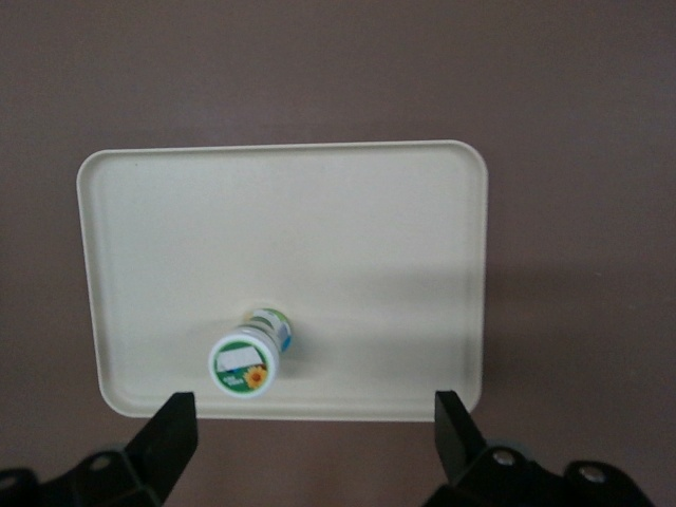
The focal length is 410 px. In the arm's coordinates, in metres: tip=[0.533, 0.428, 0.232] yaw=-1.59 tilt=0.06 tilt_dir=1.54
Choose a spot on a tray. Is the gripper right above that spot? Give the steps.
Tray: at (357, 238)
Where the gripper would land: (349, 277)
Error right in the image ~ 0.008 m
Error up in the image ~ 0.038 m
Image right, in the arm's axes = (cos(yaw), sin(yaw)) = (cos(-1.59), sin(-1.59)) = (-0.019, -1.000)
Image up, in the arm's axes = (-sin(yaw), cos(yaw)) = (1.000, -0.019)
Move = error right * image right + error up * image up = 0.008 * (-0.019, -1.000) + 0.038 * (1.000, -0.019) = (0.038, -0.009) m
Goal = tip + move = (0.533, 0.428) + (0.038, -0.009) = (0.571, 0.419) m
Distance to move = sqrt(0.038**2 + (-0.009)**2) = 0.039 m
Lined up (within 0.02 m)? 0.039 >= 0.02, so no
